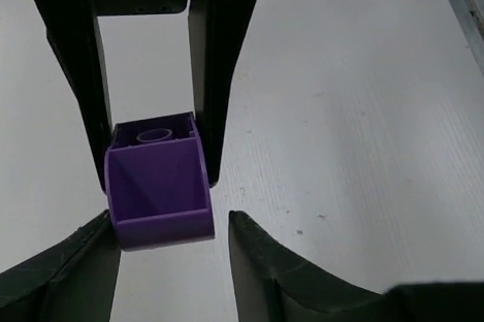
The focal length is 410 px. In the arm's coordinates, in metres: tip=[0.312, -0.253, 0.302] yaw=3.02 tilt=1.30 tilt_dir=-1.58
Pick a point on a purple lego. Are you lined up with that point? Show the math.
Purple lego: at (159, 185)
Going straight down, the gripper lands at: (171, 219)
Error right in the picture ≈ 0.001 m
Error up in the picture ≈ 0.008 m
Picture right, in the arm's axes = (cos(yaw), sin(yaw)) = (cos(3.02), sin(3.02)) = (-0.993, 0.121)
Picture up, in the arm's axes = (-sin(yaw), cos(yaw)) = (-0.121, -0.993)
Move = error right × picture right + error up × picture up = 0.001 × (-0.993, 0.121) + 0.008 × (-0.121, -0.993) = (-0.002, -0.008) m
New position = tip + move = (0.312, -0.253) + (-0.002, -0.008) = (0.310, -0.261) m
Distance to move = √((-0.002)² + (-0.008)²) = 0.008 m
Lined up (within 0.02 m)? 0.008 < 0.02, so yes
